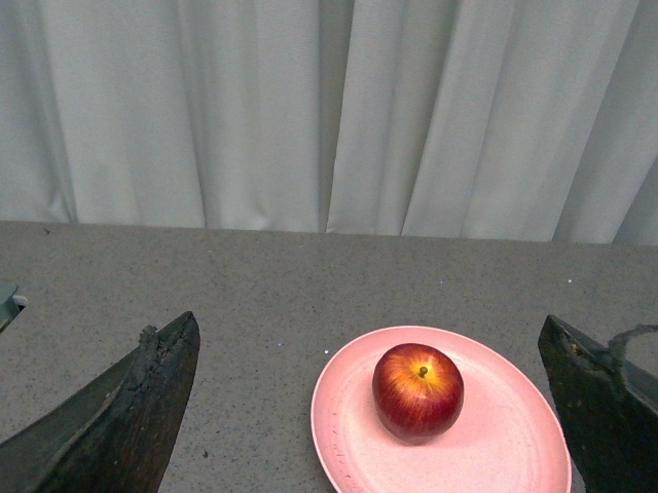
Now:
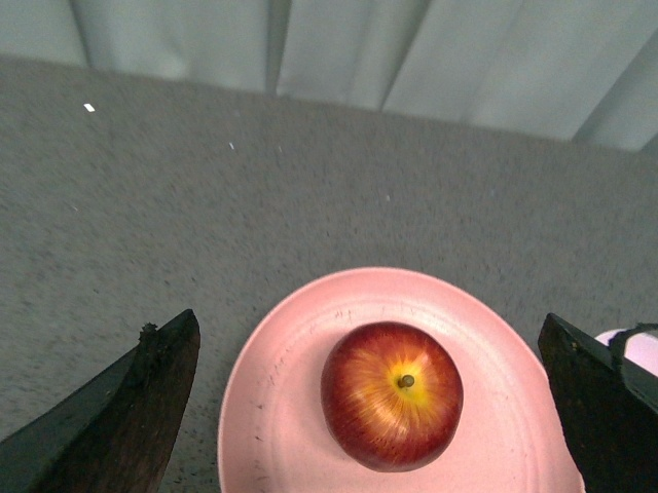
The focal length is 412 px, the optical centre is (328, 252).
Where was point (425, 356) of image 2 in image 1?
[433, 358]
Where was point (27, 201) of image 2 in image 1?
[178, 306]
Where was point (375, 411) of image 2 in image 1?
[404, 384]
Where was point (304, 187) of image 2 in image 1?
[351, 287]
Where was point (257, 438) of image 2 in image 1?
[334, 431]
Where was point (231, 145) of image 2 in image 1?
[300, 265]
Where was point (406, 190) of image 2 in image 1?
[423, 284]
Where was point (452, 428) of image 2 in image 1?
[457, 399]
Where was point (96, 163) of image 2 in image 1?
[216, 282]
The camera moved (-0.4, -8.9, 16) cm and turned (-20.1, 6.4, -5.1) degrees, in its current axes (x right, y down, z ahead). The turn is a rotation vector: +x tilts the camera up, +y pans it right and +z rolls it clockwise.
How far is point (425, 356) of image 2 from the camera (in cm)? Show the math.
Match in image 1: (433, 358)
Lens distortion: small
With the camera's turn undone = (433, 358) rotated by (20.1, -6.4, 5.1) degrees = (379, 217)
Parallax in y = 217 - 356 = -139 px
Pixels from centre = 217 - 252 = -35 px
Depth = (focal length × move down - pixels from centre × move ahead) / parallax = (412 × (-8.9) - (-35) × 16) / (-139) = (-3666.8 - (-560)) / (-139) = -3106.8 / (-139) = 22.4 cm
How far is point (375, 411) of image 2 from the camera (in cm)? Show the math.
Match in image 1: (404, 384)
Lens distortion: small
With the camera's turn undone = (404, 384) rotated by (20.1, -6.4, 5.1) degrees = (349, 238)
Parallax in y = 238 - 411 = -173 px
Pixels from centre = 238 - 252 = -14 px
Depth = (focal length × move down - pixels from centre × move ahead) / parallax = (412 × (-8.9) - (-14) × 16) / (-173) = (-3666.8 - (-224)) / (-173) = -3442.8 / (-173) = 19.9 cm
